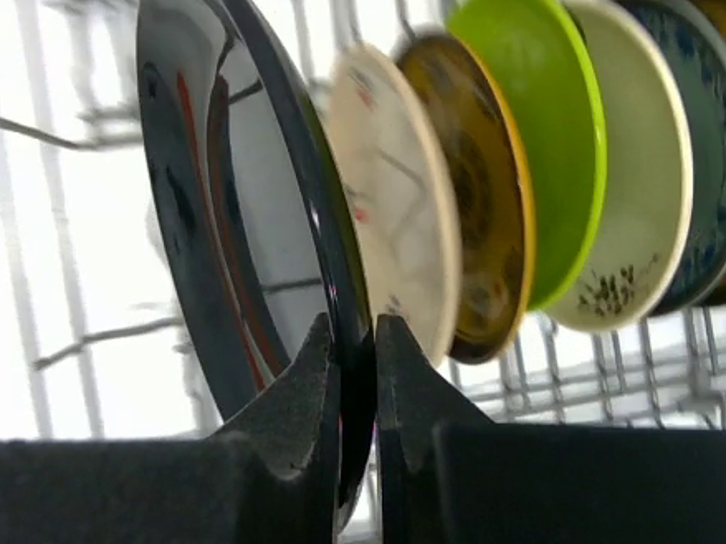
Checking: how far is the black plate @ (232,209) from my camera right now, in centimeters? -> Estimated at 20.4cm.
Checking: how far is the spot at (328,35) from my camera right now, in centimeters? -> Estimated at 35.1cm.
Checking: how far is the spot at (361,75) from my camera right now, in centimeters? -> Estimated at 27.4cm.
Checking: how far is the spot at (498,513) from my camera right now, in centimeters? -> Estimated at 3.3cm.
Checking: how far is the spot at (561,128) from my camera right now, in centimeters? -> Estimated at 24.2cm.
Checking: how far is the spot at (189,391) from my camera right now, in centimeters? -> Estimated at 36.2cm.
